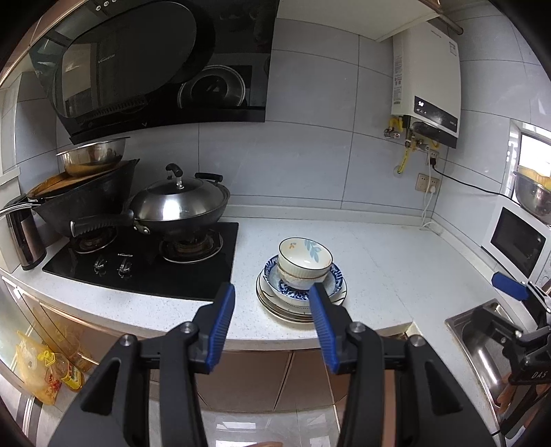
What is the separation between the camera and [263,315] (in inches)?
16.41

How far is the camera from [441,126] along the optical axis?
56.9cm

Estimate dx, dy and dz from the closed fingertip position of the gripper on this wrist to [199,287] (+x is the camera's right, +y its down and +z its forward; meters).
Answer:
(-0.174, 0.098, 0.335)

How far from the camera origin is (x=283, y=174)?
0.783 m

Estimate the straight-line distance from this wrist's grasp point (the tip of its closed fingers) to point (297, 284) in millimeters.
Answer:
292

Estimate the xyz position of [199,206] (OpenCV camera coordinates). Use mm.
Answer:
(-177, -61, 488)

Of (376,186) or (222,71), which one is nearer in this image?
(222,71)

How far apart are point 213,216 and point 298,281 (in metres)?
0.262

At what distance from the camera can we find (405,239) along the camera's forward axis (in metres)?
0.774

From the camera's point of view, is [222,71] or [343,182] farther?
[343,182]

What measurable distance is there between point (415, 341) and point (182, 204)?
50.1 centimetres

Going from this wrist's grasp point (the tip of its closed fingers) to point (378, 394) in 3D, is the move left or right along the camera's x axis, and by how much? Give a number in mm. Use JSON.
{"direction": "right", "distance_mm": 34}

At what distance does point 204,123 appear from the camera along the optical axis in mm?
667

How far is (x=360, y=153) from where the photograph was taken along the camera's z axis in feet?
2.494

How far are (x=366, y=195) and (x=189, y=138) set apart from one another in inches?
29.64

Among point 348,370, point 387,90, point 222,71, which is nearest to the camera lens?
point 348,370

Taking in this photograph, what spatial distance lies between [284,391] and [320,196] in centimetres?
74.6

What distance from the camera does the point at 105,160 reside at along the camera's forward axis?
448mm

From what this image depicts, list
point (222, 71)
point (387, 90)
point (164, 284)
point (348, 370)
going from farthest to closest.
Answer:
1. point (387, 90)
2. point (222, 71)
3. point (164, 284)
4. point (348, 370)

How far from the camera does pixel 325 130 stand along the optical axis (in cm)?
71.3

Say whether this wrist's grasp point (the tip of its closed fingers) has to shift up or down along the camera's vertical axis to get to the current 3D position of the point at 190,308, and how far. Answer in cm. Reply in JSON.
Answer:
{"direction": "down", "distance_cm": 13.1}

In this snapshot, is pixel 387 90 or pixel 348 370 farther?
pixel 387 90

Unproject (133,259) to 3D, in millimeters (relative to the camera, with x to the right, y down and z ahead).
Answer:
(-408, 83, 521)

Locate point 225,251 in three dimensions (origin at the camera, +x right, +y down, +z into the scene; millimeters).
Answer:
(-140, 60, 606)

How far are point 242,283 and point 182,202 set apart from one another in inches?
9.61

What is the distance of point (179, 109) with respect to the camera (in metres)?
0.583

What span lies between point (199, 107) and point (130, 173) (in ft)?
1.025
